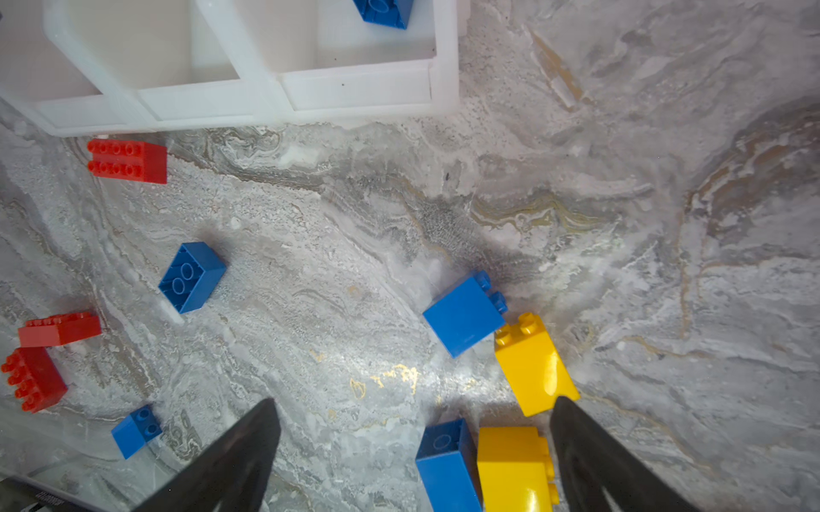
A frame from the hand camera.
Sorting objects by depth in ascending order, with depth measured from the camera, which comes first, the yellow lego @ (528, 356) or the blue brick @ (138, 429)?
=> the yellow lego
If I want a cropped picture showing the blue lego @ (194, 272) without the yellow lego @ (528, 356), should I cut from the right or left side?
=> right
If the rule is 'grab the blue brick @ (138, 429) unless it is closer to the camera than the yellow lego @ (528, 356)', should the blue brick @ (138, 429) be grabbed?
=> yes
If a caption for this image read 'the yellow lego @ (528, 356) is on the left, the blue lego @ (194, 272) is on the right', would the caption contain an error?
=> yes
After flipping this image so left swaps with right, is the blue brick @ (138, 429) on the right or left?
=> right
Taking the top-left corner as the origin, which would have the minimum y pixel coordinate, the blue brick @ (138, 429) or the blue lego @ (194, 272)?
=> the blue lego
